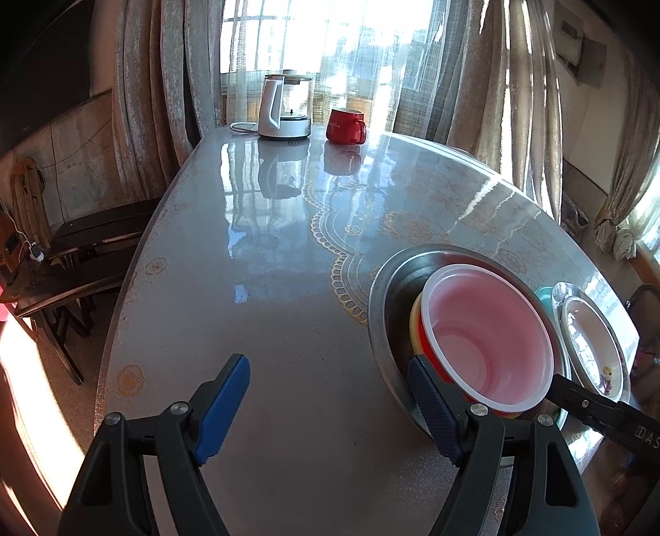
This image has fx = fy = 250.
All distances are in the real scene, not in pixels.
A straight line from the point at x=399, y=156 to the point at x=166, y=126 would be 88 cm long.
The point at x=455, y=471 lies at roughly 12 cm from the camera.
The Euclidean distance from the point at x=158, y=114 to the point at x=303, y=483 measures 114 cm.
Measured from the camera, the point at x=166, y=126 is 70 cm away.
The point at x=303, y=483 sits 12 cm from the camera.
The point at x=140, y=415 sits 12 cm from the camera.
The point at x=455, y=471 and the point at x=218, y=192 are 41 cm apart.
